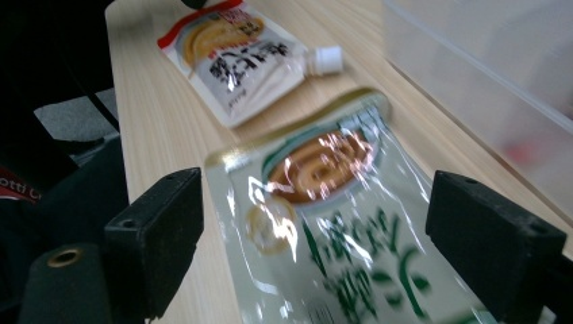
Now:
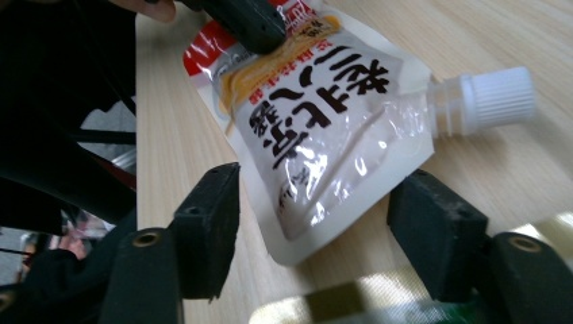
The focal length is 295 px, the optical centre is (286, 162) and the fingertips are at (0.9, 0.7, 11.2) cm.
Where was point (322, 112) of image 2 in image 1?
[252, 62]
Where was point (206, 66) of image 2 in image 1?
[171, 40]
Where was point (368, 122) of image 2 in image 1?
[276, 66]
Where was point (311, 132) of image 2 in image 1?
[246, 71]
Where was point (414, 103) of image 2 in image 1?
[297, 59]
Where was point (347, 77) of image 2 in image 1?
[266, 48]
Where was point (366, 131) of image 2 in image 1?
[275, 70]
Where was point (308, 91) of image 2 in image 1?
[245, 54]
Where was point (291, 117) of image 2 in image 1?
[235, 64]
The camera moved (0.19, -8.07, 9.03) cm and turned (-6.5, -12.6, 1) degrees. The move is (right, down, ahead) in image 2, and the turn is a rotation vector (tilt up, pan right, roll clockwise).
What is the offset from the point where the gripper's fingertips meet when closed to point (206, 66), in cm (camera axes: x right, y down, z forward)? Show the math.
Match in image 1: (171, 40)
Lens distortion: small
With the camera's turn undone = (171, 40) rotated by (6.5, 12.6, -1) degrees = (235, 9)
Disparity in y = 9 - 66 = -57 px
Pixels from centre = 9 - 162 = -153 px
Depth = (focal length * move down - pixels from centre * move ahead) / disparity = (295 * (-8.07) - (-153) * 9.03) / (-57) = (-2380.65 - (-1381.59)) / (-57) = -999.06 / (-57) = 17.5 cm
Right of the camera = (x - centre x) * depth / focal length = (206 - 286) * 17.5 / 295 = -4.7 cm
Down from the camera = (y - centre y) * depth / focal length = (66 - 162) * 17.5 / 295 = -5.7 cm
From the fingertips = (right, down, depth) - fingertips = (-4.7, -5.7, 17.5) - (0.9, 0.7, 11.2) = (-5.6, -6.4, 6.3) cm
Between the fingers? no
